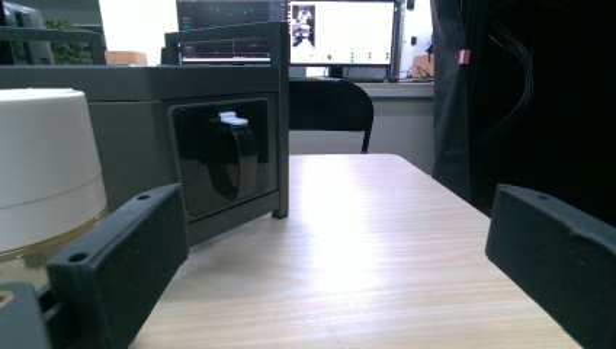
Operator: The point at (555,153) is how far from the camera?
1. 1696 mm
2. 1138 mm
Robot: 2
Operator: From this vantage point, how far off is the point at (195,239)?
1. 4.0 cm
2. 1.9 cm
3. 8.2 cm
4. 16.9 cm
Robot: 4
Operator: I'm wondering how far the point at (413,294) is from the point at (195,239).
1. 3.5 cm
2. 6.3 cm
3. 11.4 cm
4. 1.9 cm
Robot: 3
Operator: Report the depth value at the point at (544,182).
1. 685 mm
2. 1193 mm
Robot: 2
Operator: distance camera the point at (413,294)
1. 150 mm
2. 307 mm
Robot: 1
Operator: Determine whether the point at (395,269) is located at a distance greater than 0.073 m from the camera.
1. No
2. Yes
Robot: 2
